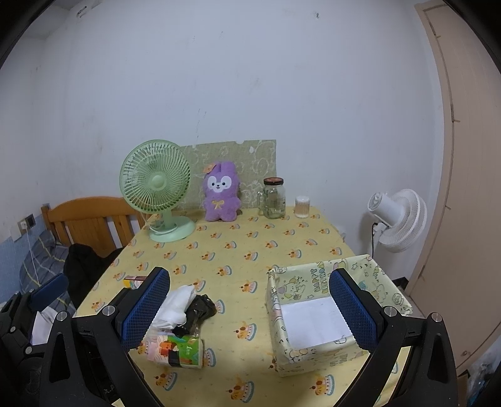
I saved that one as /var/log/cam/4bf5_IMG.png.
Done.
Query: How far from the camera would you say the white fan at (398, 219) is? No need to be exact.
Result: 62 cm
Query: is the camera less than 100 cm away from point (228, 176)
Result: yes
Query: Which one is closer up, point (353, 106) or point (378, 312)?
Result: point (378, 312)
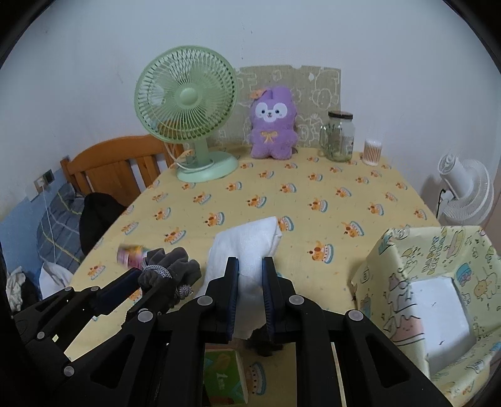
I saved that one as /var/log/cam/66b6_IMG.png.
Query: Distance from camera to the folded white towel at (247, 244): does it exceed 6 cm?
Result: yes
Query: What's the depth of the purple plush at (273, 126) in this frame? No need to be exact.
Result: 48 cm
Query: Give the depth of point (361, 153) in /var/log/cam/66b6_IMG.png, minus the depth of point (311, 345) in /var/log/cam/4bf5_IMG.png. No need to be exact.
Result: 29 cm
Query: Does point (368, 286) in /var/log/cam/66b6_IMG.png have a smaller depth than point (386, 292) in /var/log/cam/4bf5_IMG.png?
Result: yes
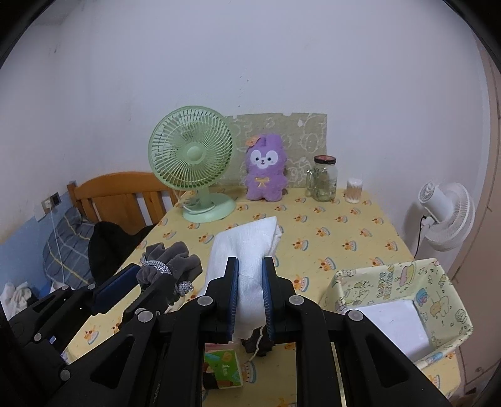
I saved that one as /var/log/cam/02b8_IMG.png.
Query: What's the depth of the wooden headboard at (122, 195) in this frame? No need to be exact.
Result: 82 cm
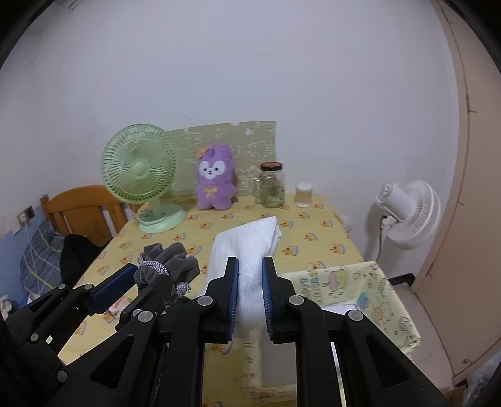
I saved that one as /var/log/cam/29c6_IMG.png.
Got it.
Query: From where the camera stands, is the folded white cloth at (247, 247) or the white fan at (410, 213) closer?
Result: the folded white cloth
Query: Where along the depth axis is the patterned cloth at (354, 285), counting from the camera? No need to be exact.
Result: 25 cm
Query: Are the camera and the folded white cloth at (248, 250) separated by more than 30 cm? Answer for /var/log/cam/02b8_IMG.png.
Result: no
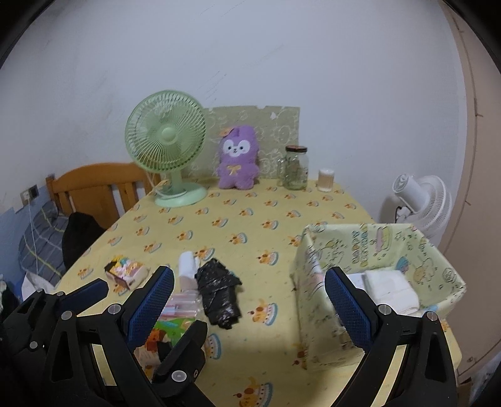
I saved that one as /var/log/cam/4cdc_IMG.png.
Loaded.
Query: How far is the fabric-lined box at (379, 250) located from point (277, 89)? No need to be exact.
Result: 60 cm
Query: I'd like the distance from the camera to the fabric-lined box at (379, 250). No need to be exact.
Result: 24 cm
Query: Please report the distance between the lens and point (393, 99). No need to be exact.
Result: 52 cm
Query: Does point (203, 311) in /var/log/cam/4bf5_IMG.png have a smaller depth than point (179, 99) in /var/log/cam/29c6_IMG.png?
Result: yes
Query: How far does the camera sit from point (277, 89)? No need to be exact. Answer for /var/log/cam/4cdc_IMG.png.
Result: 57 cm
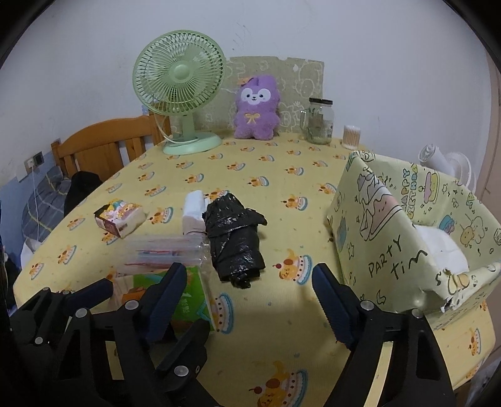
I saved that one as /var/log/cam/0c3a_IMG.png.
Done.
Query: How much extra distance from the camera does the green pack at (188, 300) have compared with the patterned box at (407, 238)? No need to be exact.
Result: 5 cm
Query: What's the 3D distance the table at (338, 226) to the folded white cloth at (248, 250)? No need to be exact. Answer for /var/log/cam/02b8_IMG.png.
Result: 41 cm
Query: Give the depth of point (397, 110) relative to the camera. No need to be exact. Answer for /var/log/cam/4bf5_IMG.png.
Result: 62 cm
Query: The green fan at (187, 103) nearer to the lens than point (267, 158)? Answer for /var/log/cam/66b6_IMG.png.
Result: yes
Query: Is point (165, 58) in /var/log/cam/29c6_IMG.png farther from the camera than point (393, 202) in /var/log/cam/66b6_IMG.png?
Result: yes
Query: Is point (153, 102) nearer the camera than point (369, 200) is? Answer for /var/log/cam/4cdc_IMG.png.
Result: yes
